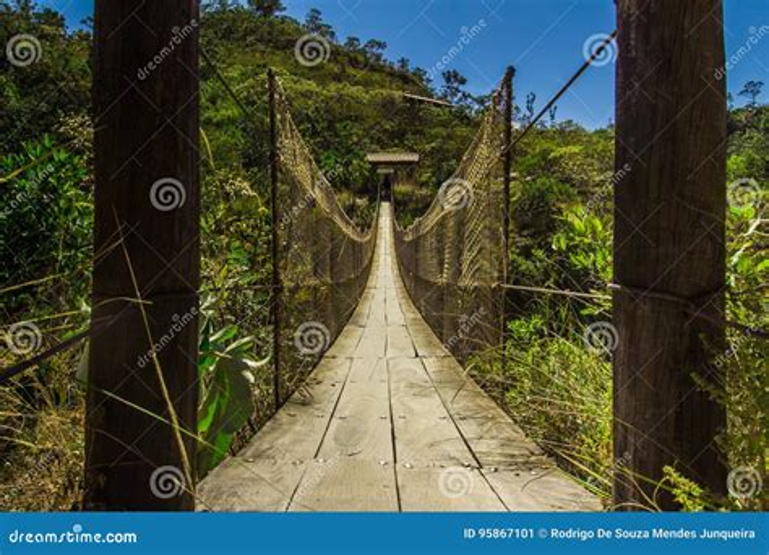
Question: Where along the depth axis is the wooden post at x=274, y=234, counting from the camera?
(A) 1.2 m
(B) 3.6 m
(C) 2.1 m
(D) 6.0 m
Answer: B

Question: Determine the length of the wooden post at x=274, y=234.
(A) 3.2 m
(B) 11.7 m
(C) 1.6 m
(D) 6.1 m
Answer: C

